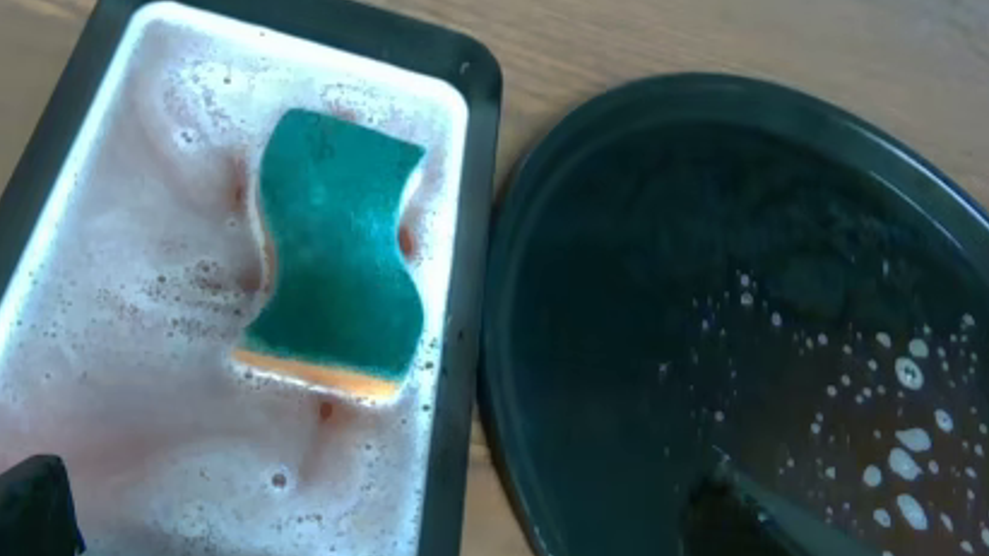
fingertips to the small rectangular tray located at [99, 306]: 23.4 cm
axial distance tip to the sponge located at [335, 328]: 18.1 cm
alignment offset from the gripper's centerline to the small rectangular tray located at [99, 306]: left: 10.9 cm, then down: 9.0 cm
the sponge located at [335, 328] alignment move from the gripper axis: left: 1.7 cm, then down: 9.6 cm
